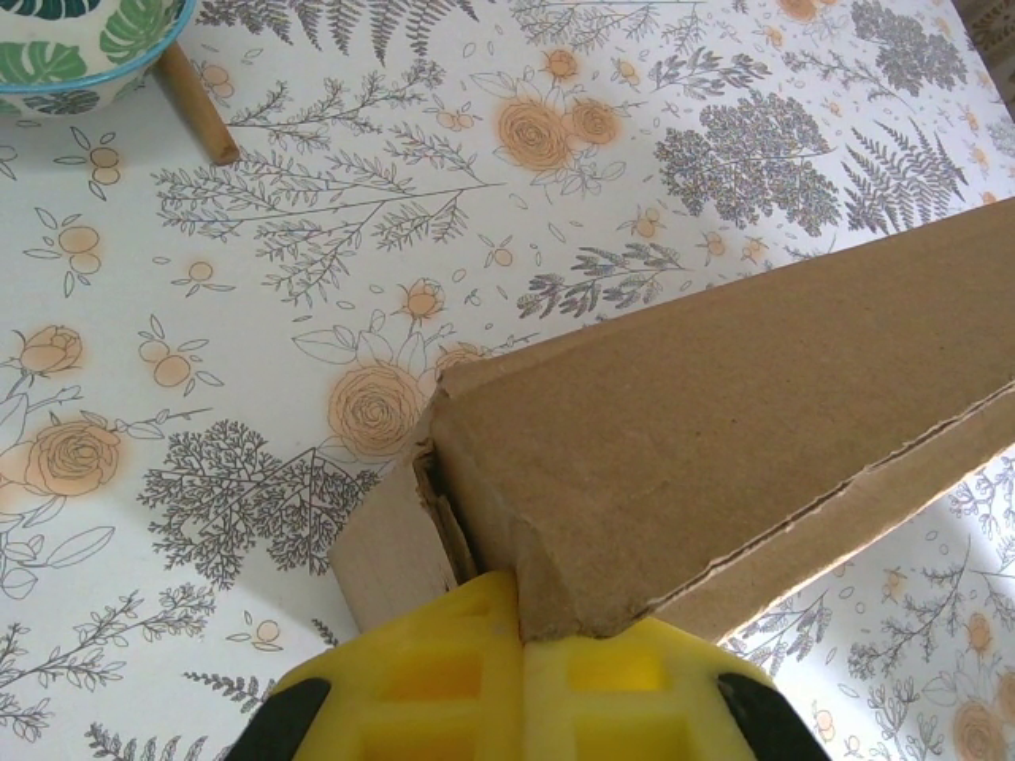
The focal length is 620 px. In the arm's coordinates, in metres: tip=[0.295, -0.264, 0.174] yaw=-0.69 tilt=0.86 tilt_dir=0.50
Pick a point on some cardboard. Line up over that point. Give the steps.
Cardboard: pixel (674, 460)
Spot straight below the gripper: (376, 602)
Gap right in the picture ≈ 0.020 m
Gap up in the picture ≈ 0.022 m
Picture right, in the arm's axes = (cos(yaw), sin(yaw)) = (cos(-0.69), sin(-0.69)) = (0.771, -0.637)
Picture up, in the arm's axes = (-sin(yaw), cos(yaw)) = (0.637, 0.771)
Move = gap right * picture right + gap up * picture up = 0.020 * (0.771, -0.637) + 0.022 * (0.637, 0.771) = (0.029, 0.004) m
Goal = tip + move = (0.295, -0.264) + (0.029, 0.004) = (0.324, -0.260) m
Length of the move = sqrt(0.029^2 + 0.004^2) = 0.029 m
Lined up before the move (within 0.02 m)? 0.029 >= 0.02, so no
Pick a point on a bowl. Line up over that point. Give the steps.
Bowl: pixel (75, 56)
Spot straight below the gripper: (376, 602)
Gap right in the picture ≈ -0.125 m
Gap up in the picture ≈ 0.204 m
Picture right, in the arm's axes = (cos(yaw), sin(yaw)) = (cos(-0.69), sin(-0.69)) = (0.771, -0.637)
Picture up, in the arm's axes = (-sin(yaw), cos(yaw)) = (0.637, 0.771)
Move = gap right * picture right + gap up * picture up = -0.125 * (0.771, -0.637) + 0.204 * (0.637, 0.771) = (0.034, 0.237) m
Goal = tip + move = (0.295, -0.264) + (0.034, 0.237) = (0.329, -0.027) m
Length of the move = sqrt(0.034^2 + 0.237^2) = 0.239 m
Lined up before the move (within 0.02 m)? 0.239 >= 0.02, so no
